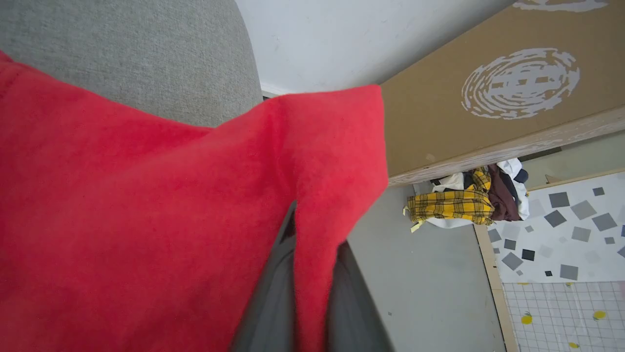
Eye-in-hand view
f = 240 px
### camera to pixel 401,195 distance pls
(Unit: cm) Round it. Format: JSON
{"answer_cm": 120}

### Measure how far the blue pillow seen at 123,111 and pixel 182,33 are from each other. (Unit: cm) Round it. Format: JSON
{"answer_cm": null}

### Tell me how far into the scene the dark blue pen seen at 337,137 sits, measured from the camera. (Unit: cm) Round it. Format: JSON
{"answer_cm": null}

### Taking depth into account, what's the distance between pixel 469,88 and pixel 428,163 (cm)? Round it. Format: JSON
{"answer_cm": 19}

